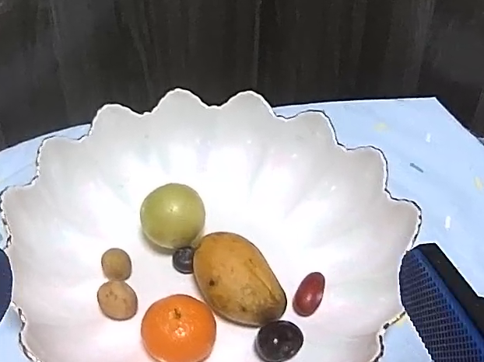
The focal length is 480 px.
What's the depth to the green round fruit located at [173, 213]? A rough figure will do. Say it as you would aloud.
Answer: thirty-three centimetres
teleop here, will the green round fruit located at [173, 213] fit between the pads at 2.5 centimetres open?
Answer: no
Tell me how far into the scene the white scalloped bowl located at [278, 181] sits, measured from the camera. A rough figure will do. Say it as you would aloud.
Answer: forty centimetres
